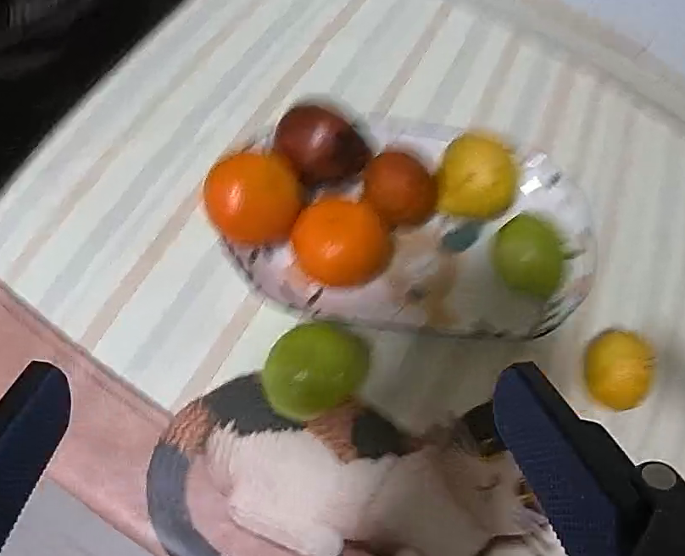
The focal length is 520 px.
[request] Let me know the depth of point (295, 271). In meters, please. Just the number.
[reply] 0.358
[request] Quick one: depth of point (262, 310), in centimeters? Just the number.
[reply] 35.5
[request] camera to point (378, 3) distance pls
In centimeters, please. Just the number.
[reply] 47.5
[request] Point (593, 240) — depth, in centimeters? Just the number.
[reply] 40.6
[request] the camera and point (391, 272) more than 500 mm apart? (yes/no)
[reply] No
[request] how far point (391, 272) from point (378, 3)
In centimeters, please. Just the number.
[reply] 29.2
